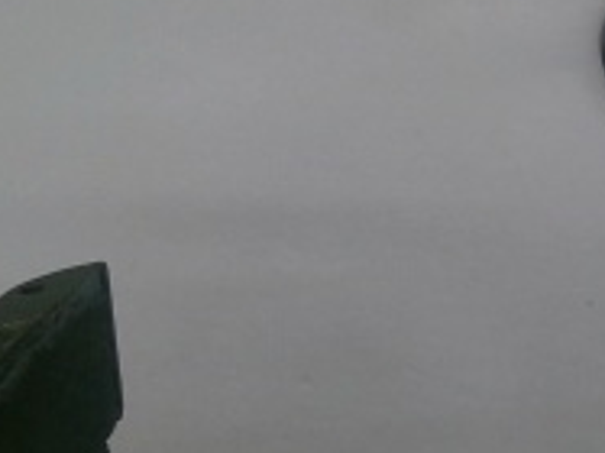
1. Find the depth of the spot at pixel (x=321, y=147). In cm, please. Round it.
20
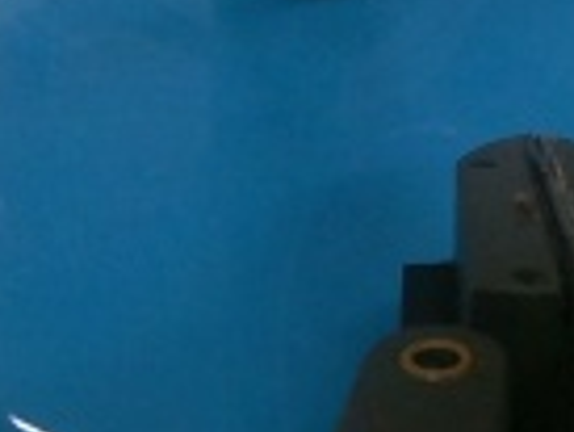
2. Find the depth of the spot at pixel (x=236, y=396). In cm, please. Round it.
11
